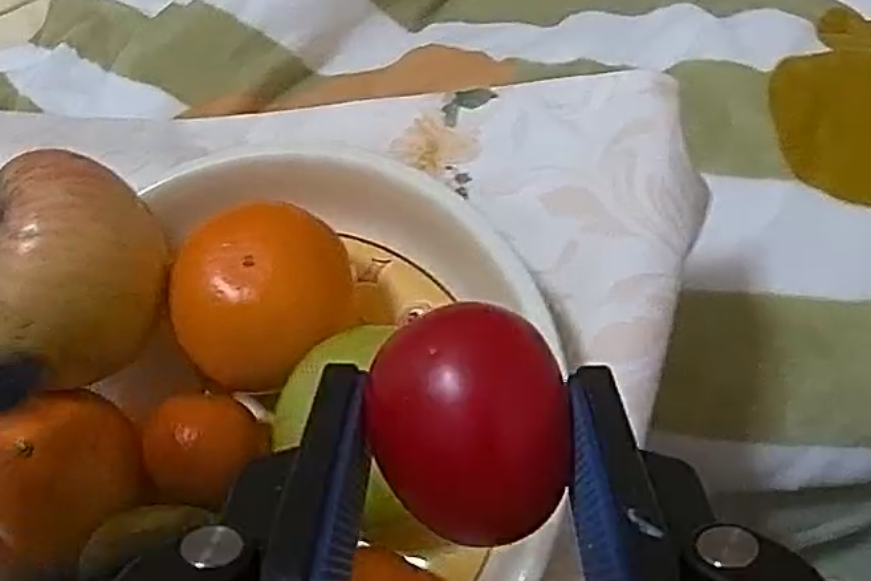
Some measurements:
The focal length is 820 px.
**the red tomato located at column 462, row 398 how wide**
2.8 cm

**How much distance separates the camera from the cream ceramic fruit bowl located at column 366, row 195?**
26.2 cm

